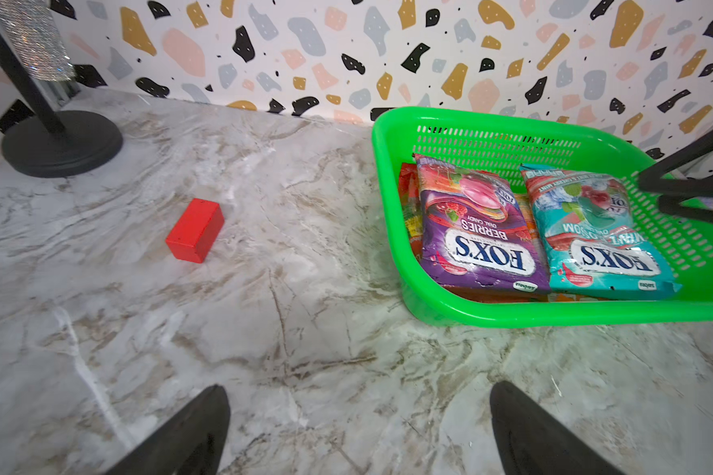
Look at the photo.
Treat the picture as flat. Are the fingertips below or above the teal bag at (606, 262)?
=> Below.
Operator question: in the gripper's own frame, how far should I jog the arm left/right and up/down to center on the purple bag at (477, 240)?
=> 109 millimeters right and 23 millimeters down.
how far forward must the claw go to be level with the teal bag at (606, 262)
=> 163 millimeters.
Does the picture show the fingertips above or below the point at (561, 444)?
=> Above.
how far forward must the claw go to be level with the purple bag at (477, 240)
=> 162 millimeters.
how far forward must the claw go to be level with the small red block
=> 175 millimeters.
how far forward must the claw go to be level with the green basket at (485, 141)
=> 311 millimeters.
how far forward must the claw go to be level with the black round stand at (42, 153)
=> 254 millimeters.
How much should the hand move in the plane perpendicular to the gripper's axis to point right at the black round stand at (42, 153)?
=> 357 millimeters left and 35 millimeters up.
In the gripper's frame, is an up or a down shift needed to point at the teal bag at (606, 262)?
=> Down.
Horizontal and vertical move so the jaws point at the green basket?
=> 166 millimeters right and 39 millimeters up.
